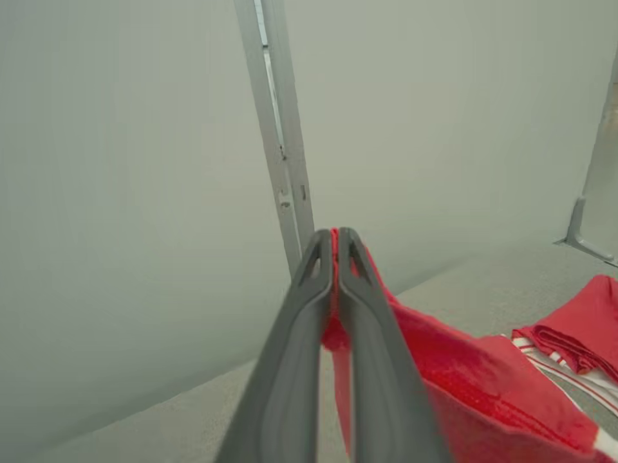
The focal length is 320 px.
the point at column 327, row 195 observed depth: 53.3 cm
nearer to lens (the point at column 461, row 244 / the point at column 117, row 180): the point at column 117, row 180
Distance (the point at column 0, row 197, the point at column 122, row 81): 20.3 cm
the point at column 0, row 197 depth: 37.2 cm
the point at column 595, row 359 z distance from camera: 34.6 cm
far object the point at column 250, row 200 vs the point at column 122, row 81: the point at column 250, row 200
real distance the point at column 250, row 200 to the point at column 327, row 195: 13.1 cm
